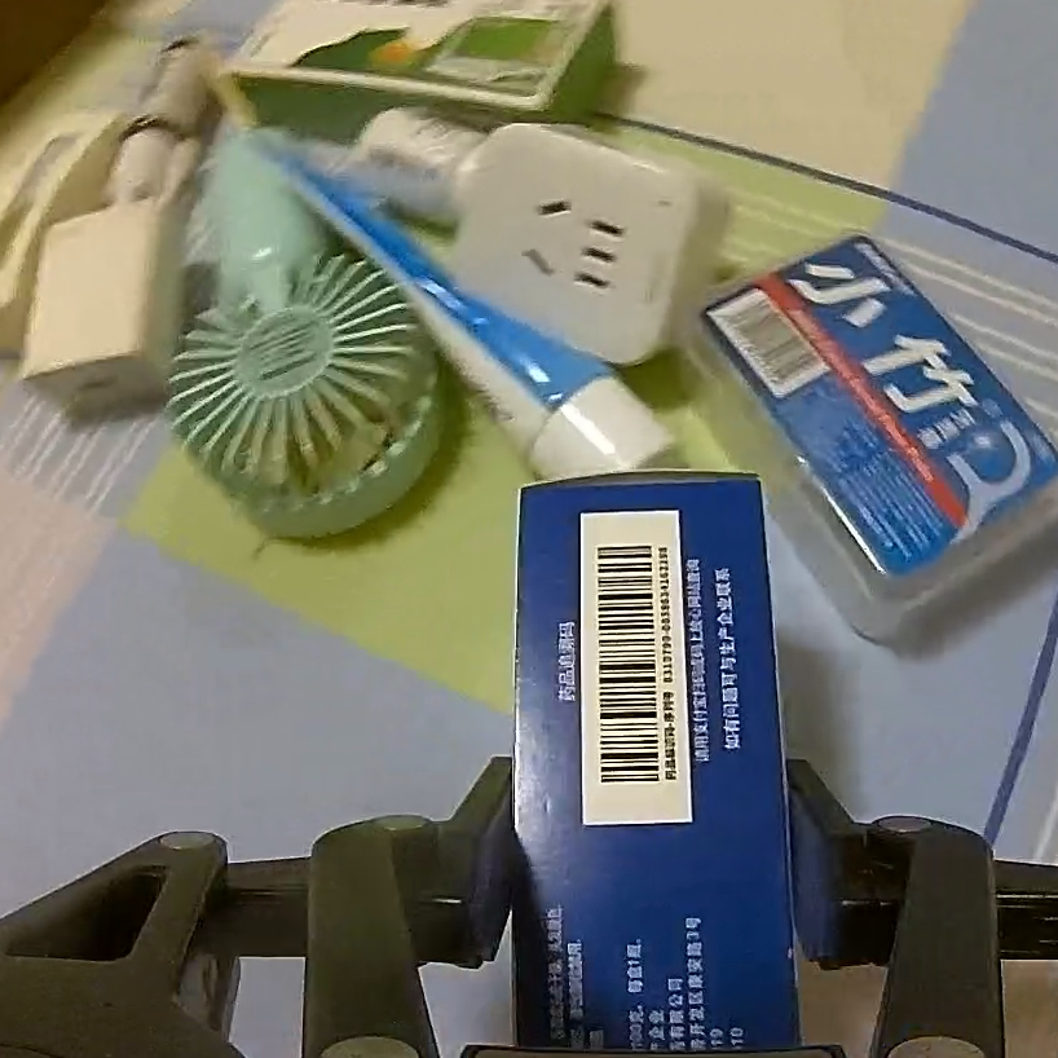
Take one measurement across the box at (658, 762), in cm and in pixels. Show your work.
Physical size ≈ 3.3 cm
Edge pixels: (517, 767), (783, 759)
Apparent size = √((783 - 517)² + (767 - 759)²) = 266 px
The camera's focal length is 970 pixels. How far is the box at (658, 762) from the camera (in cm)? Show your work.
Distance from the camera = focal length × physical size / apparent size = 970 × 3.3 / 266 = 12.0 cm
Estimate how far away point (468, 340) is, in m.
0.205
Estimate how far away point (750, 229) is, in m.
0.257
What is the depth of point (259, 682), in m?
0.210
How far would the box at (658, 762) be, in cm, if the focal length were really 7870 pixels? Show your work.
Distance from the camera = focal length × physical size / apparent size = 7870 × 3.3 / 266 = 97.6 cm
